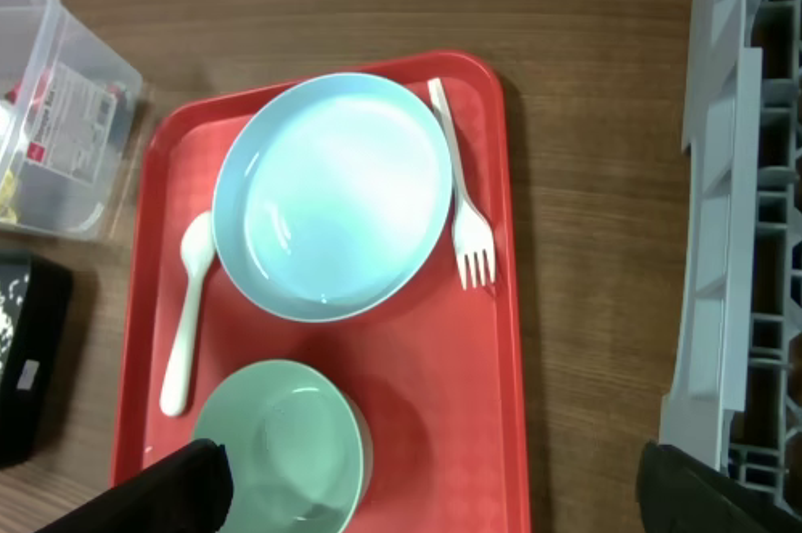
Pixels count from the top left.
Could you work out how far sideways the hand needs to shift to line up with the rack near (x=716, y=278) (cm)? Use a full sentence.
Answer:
Seen from the wrist camera, the rack near (x=716, y=278) is offset from the fingertips by 12.5 centimetres right.
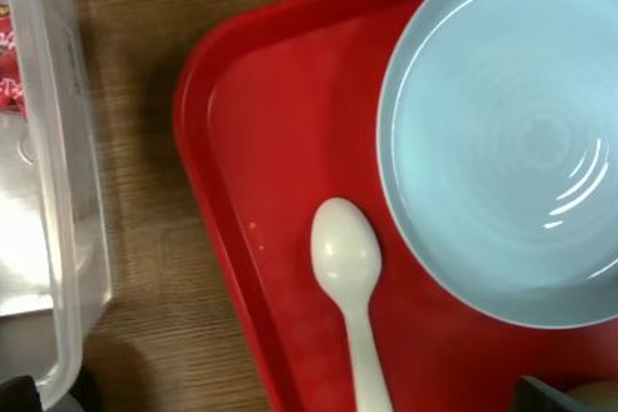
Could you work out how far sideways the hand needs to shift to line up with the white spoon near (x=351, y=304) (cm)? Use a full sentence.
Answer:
Seen from the wrist camera, the white spoon near (x=351, y=304) is offset from the fingertips by 3.7 centimetres right.
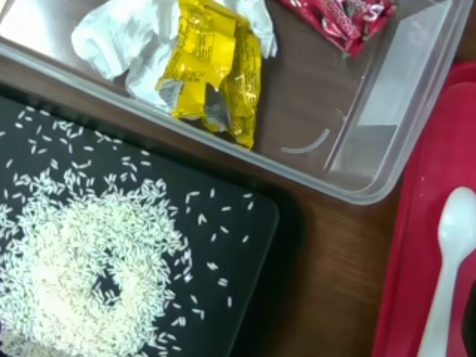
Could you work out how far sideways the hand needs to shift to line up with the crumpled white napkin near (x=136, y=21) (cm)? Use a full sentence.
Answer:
Seen from the wrist camera, the crumpled white napkin near (x=136, y=21) is offset from the fingertips by 6.5 centimetres left.
